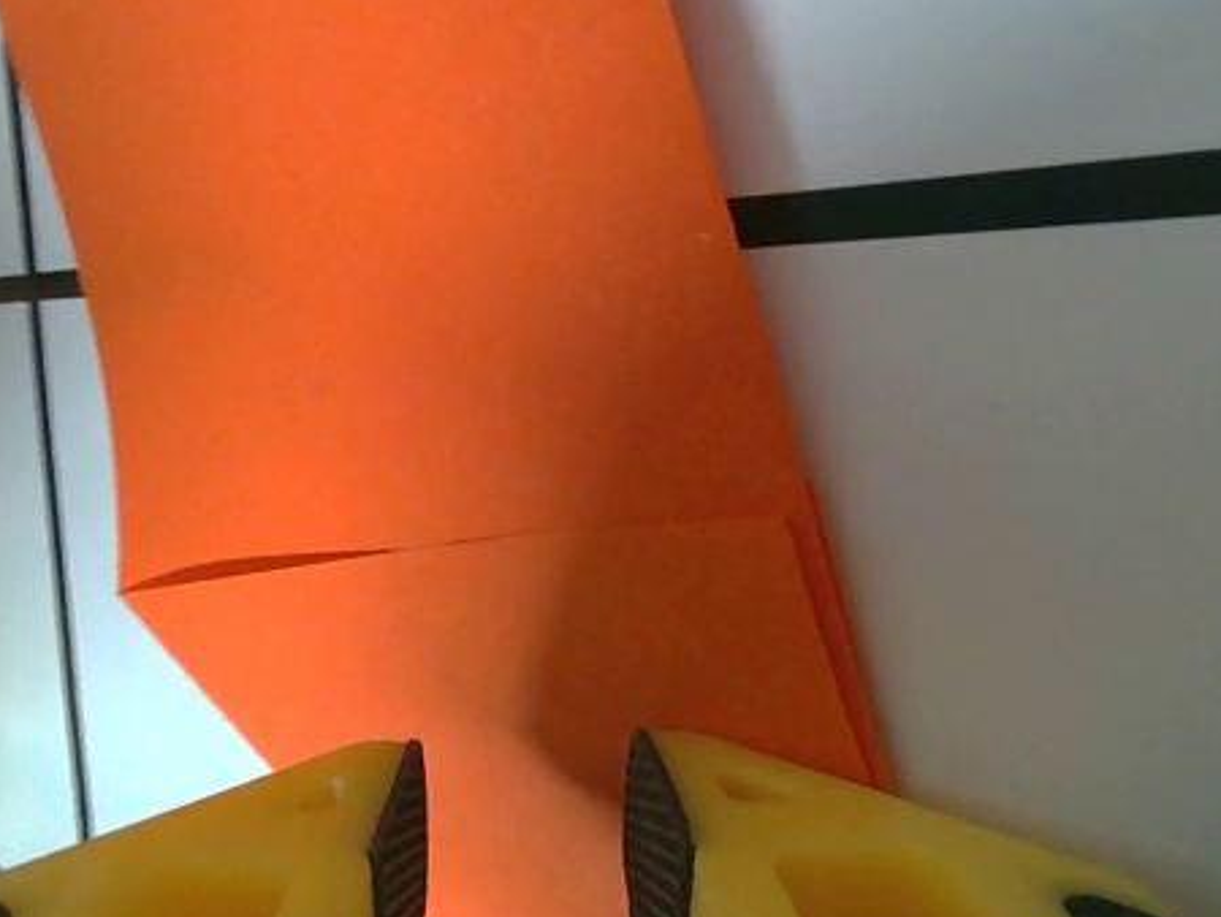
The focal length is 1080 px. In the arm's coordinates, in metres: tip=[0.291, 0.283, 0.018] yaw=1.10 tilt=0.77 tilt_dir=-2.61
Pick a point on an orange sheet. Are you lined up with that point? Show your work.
Orange sheet: pixel (519, 655)
Where the gripper would land, going straight down: (574, 768)
Gap right in the image ≈ -0.006 m
Gap up in the image ≈ 0.009 m
Image right, in the arm's axes = (cos(yaw), sin(yaw)) = (cos(1.10), sin(1.10)) = (0.454, 0.891)
Image up, in the arm's axes = (-sin(yaw), cos(yaw)) = (-0.891, 0.454)
Move = gap right × image right + gap up × image up = -0.006 × (0.454, 0.891) + 0.009 × (-0.891, 0.454) = (-0.011, -0.001) m
Goal = tip + move = (0.291, 0.283) + (-0.011, -0.001) = (0.280, 0.282) m
Distance to move = √((-0.011)² + (-0.001)²) = 0.011 m
Lined up (within 0.02 m)? 0.011 < 0.02, so yes
